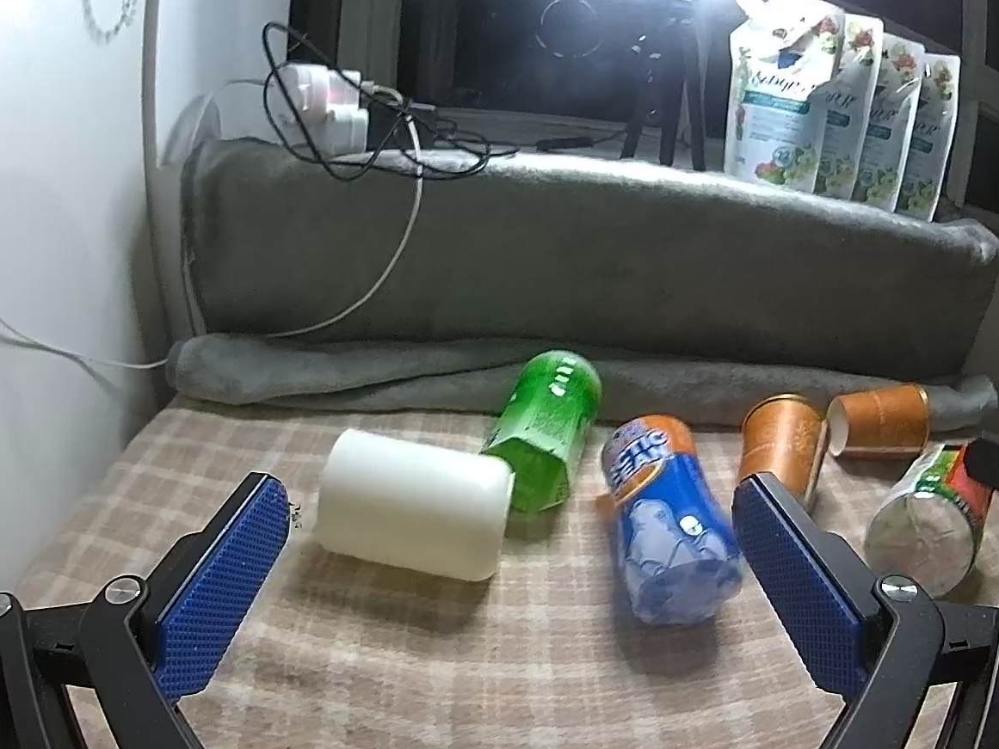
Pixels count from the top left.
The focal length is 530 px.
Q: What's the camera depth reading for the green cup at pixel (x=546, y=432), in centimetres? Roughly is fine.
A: About 32 centimetres.
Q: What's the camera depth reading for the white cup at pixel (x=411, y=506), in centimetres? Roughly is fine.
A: About 25 centimetres.
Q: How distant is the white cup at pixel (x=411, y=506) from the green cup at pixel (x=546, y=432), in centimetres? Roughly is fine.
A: About 10 centimetres.
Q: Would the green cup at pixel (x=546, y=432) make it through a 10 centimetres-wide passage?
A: Yes.
